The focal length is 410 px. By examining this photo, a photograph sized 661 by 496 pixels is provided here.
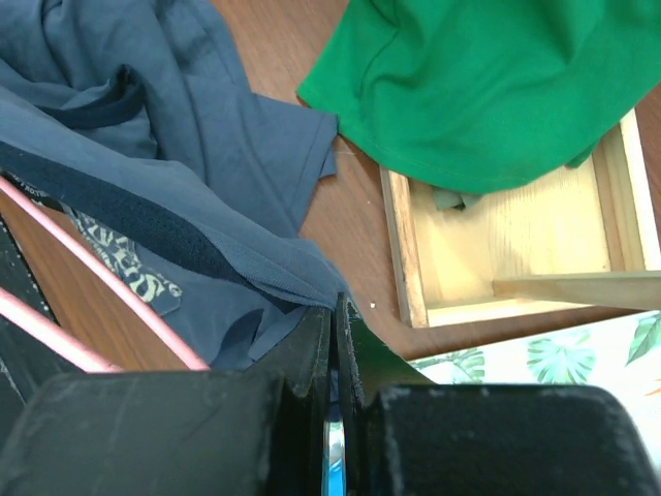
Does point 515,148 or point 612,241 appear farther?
point 612,241

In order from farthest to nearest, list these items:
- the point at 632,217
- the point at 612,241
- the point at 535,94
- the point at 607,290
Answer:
the point at 612,241 > the point at 632,217 > the point at 535,94 > the point at 607,290

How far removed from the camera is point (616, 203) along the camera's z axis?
15.40 inches

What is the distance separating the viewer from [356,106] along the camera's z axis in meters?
0.397

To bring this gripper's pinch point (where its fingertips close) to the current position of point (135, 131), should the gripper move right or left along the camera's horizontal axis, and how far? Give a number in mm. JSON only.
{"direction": "left", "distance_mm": 188}

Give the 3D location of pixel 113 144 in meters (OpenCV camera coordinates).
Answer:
(-0.206, -0.101, 0.368)

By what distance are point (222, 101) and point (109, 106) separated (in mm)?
100

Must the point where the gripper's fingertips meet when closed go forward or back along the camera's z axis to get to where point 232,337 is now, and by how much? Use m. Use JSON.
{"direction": "forward", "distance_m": 0.209}

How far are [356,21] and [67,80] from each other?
0.280 metres

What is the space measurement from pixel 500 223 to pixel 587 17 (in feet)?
0.608

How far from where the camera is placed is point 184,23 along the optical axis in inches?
15.78

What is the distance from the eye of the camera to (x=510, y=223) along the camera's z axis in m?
0.412

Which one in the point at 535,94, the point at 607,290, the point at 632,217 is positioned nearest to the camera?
the point at 607,290

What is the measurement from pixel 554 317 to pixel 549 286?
13.2cm

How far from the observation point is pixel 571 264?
0.410 m

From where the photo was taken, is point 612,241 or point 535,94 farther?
point 612,241

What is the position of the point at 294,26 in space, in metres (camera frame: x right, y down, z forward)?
(-0.047, -0.242, 0.428)

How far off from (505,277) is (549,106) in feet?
0.535

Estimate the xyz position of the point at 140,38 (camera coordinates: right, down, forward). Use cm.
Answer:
(-18.3, -19.9, 37.1)

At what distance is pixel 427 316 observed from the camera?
1.175 ft

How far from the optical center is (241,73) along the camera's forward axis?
42.1 centimetres

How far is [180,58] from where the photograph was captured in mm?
403

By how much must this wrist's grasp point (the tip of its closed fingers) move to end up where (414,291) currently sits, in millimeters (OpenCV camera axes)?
(68, 15, 209)

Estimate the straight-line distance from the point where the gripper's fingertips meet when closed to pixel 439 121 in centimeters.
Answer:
25.6

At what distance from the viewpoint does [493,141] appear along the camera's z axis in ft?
1.152

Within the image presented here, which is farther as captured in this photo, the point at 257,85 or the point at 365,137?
the point at 257,85

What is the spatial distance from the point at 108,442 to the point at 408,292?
0.339 meters
